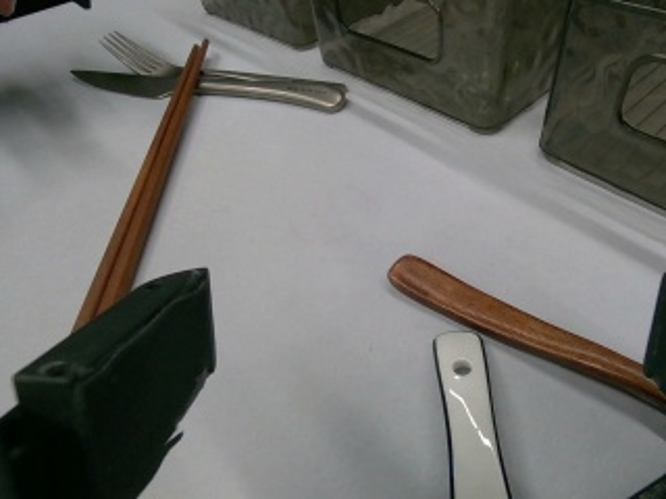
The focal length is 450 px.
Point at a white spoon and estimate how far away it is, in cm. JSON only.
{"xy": [469, 414], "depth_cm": 13.4}
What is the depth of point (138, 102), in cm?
31.3
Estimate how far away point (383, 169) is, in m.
0.234
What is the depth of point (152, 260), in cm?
20.9
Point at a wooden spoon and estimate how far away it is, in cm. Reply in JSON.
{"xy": [504, 317], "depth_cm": 16.3}
